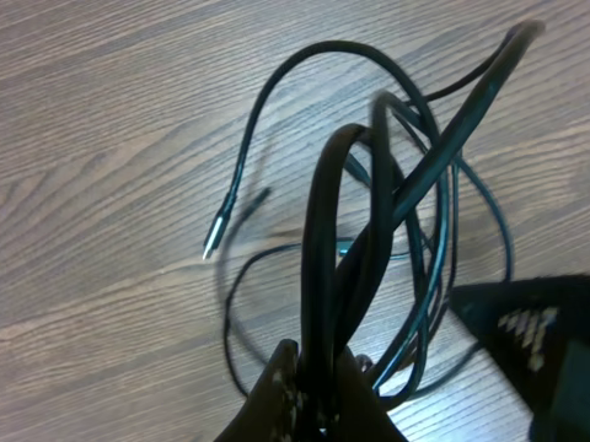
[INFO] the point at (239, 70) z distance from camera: 0.373 metres
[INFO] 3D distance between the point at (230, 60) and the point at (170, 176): 0.121 metres
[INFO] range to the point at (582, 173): 0.367 metres
